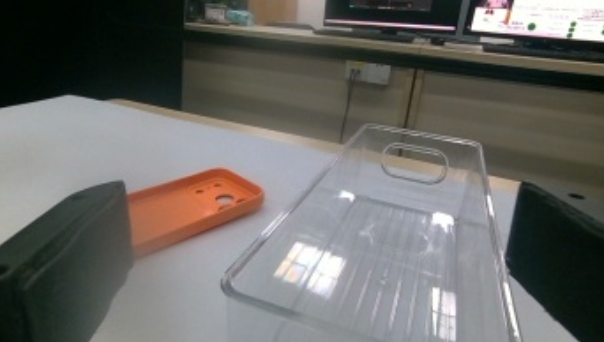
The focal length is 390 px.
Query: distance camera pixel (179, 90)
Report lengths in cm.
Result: 145.5 cm
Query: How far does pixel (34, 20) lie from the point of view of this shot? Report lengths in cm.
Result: 130.7 cm
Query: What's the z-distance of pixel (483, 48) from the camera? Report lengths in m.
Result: 1.499 m
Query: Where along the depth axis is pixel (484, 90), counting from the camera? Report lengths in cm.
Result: 140.5 cm
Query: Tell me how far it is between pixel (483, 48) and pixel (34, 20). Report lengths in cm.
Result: 166.2 cm
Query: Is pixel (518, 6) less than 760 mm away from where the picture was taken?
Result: no
